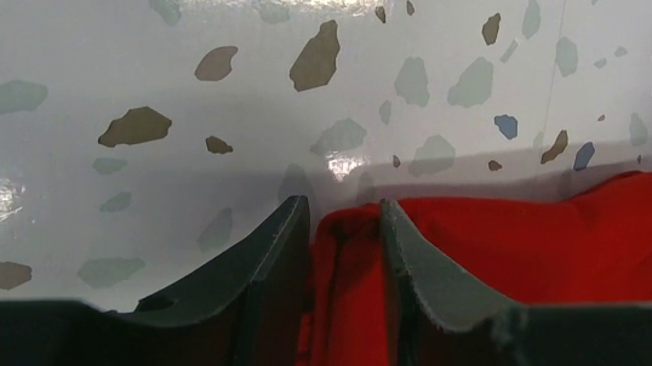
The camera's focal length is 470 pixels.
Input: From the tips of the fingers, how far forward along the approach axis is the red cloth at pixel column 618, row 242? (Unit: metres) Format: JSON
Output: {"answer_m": 0.017}
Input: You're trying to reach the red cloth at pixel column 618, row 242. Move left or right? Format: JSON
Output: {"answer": "right"}
